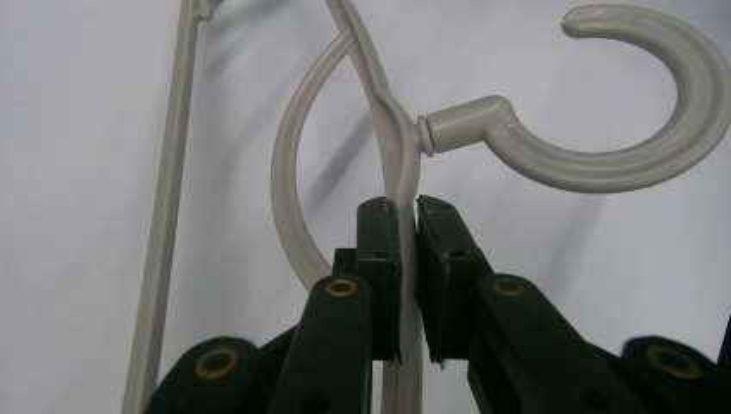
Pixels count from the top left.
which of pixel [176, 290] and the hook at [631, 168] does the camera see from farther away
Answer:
pixel [176, 290]
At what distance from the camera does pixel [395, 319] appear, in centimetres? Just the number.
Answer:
8.1
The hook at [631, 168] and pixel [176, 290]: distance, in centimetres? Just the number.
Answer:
17.7
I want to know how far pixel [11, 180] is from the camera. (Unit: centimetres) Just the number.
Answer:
18.7
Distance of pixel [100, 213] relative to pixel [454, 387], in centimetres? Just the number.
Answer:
18.5
